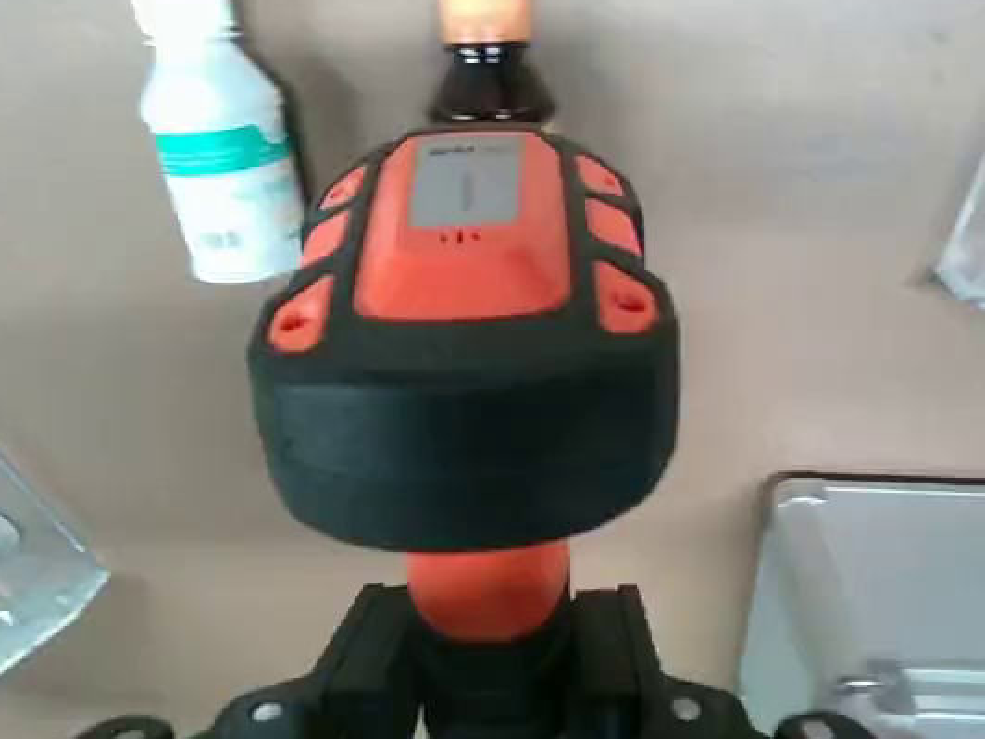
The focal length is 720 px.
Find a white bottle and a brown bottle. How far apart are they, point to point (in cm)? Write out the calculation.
White bottle: at (210, 102), depth ≈ 23.1 cm
Brown bottle: at (489, 84), depth ≈ 22.8 cm
Difference across the image ≈ 9.1 cm
Depth difference = 23.1 − 22.8 = 0.3 cm
Straight-line distance = √(difference across the image² + depth difference²) = √(9.1² + 0.3²) = 9.1 cm
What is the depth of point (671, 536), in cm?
35.7
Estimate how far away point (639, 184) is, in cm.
27.2
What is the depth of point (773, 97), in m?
0.252
